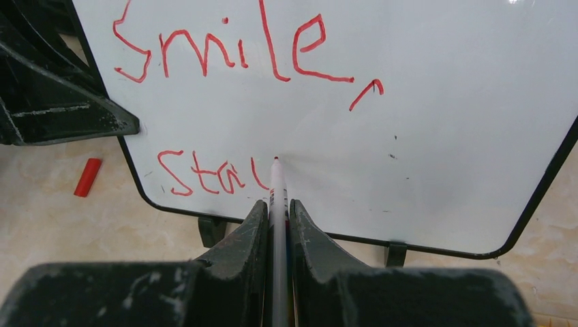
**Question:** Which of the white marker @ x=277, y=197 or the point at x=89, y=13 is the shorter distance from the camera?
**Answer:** The white marker @ x=277, y=197.

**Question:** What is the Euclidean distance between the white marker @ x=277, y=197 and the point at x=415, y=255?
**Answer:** Roughly 16.3 cm.

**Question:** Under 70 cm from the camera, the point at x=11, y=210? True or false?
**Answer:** True.

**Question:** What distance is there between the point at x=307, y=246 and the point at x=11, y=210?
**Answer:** Roughly 37.5 cm.

